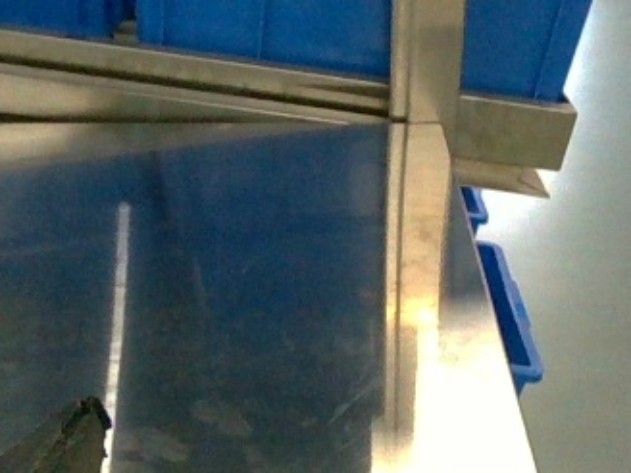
1. Is it the case that the steel table at 251,348 lies farther from the camera than the surface at 18,99?
no
2. How far is the surface at 456,423 from me, looking through this camera? [cm]
38.9 cm
3. closest to cam between the surface at 231,402 and the surface at 172,68?
the surface at 231,402
4. Compute the depth of the surface at 247,122 in camera coordinates. [cm]
75.4 cm
5. The surface at 143,60 further away than the surface at 214,368?
yes
